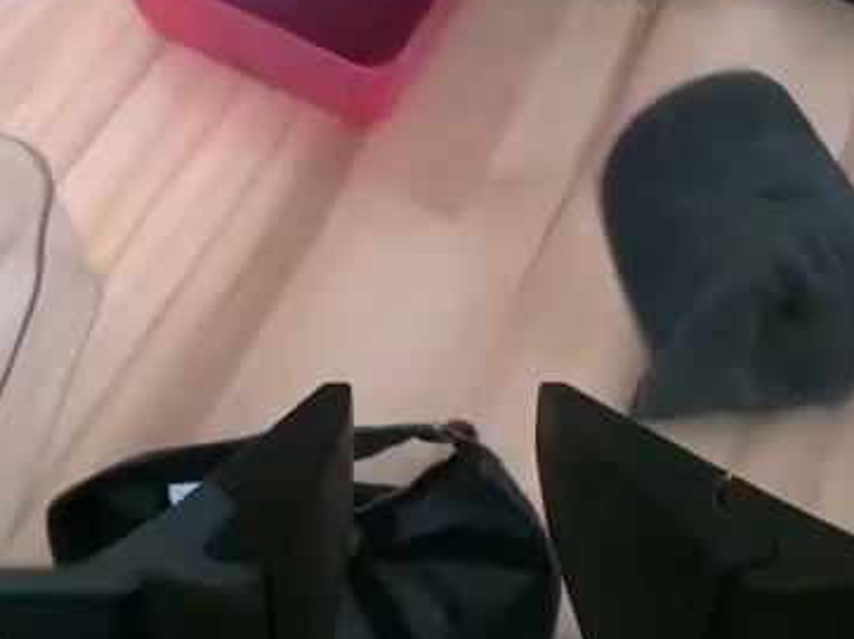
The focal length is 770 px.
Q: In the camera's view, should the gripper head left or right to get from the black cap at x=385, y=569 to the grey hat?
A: right
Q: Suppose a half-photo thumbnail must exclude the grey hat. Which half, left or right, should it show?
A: left
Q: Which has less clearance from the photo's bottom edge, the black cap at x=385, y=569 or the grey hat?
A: the black cap
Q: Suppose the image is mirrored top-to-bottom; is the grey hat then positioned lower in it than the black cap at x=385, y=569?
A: yes
